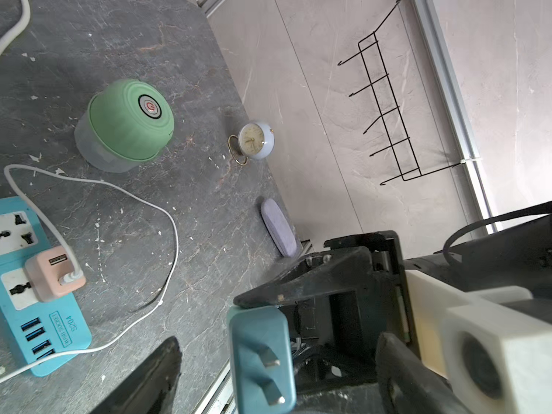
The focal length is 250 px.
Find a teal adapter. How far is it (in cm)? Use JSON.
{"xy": [261, 364], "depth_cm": 12.0}
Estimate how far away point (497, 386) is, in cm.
7.5
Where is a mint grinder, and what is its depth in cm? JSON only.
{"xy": [125, 122], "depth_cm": 28.0}
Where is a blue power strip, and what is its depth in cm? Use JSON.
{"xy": [22, 286], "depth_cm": 22.8}
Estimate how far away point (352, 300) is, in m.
0.146
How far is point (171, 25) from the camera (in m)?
0.551
